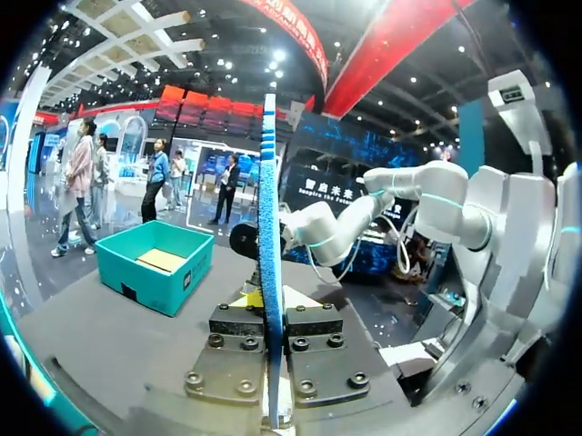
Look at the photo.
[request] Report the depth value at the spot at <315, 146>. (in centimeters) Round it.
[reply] approx. 247 centimeters
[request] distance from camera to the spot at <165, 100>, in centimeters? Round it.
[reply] approx. 438 centimeters
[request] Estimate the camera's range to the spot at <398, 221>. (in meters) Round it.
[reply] approx. 2.54 meters
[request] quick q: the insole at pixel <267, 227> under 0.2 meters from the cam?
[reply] yep
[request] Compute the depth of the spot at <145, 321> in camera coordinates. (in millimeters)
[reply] approx. 345 millimeters
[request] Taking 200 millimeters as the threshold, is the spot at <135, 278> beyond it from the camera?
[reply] yep
